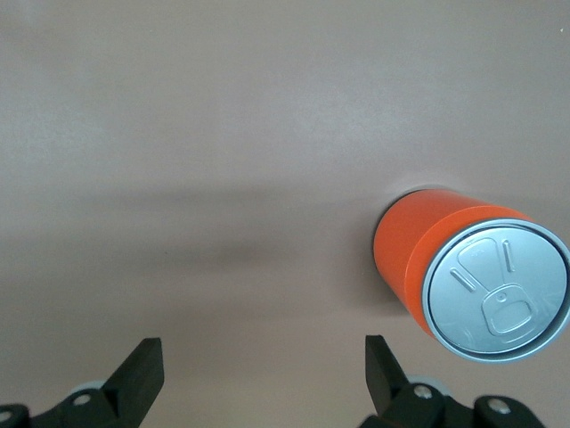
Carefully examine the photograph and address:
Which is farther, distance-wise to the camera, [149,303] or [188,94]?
[149,303]

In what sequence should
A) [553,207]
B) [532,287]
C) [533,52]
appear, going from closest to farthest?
[532,287]
[533,52]
[553,207]

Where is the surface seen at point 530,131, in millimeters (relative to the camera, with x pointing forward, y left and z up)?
(528, -376, 130)

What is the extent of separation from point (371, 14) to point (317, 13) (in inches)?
3.16

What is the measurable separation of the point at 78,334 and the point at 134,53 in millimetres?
495

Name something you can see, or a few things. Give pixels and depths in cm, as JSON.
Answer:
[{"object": "grey lid", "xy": [496, 289], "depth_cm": 36.6}]

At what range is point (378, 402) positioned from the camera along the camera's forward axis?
0.13 metres

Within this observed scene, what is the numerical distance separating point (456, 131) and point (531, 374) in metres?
0.45

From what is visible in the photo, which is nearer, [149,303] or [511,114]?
[511,114]

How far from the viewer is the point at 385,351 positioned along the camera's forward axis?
0.13 meters

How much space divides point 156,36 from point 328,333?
557mm

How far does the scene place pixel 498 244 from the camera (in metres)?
0.36

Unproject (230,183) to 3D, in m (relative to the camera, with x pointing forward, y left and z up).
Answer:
(0.558, 0.092, 0.052)

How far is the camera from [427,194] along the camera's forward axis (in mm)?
500

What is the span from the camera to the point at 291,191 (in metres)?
0.56

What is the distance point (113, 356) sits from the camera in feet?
2.05

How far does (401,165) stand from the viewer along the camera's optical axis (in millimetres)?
544

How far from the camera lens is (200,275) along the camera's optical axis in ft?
1.93
